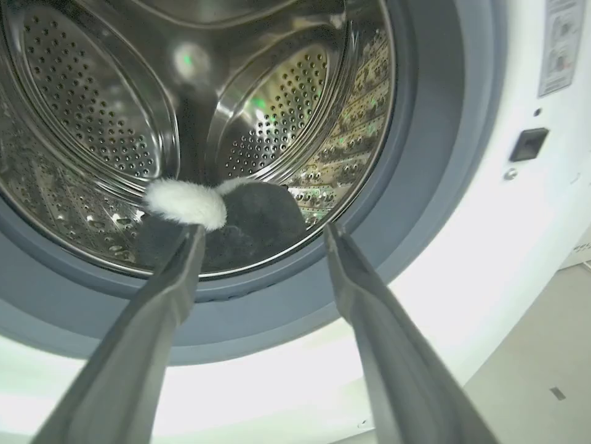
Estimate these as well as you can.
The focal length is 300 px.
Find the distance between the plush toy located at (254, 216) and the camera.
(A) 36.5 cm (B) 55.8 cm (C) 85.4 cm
(A)
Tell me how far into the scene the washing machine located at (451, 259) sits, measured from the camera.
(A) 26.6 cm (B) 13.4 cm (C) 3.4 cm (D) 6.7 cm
(A)
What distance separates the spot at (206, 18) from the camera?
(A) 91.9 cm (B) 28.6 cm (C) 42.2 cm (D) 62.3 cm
(C)
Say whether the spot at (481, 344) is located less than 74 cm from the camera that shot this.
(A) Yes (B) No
(A)
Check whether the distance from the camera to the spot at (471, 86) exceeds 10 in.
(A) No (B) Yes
(A)
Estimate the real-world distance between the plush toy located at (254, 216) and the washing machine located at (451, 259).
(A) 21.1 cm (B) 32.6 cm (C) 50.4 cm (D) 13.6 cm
(A)
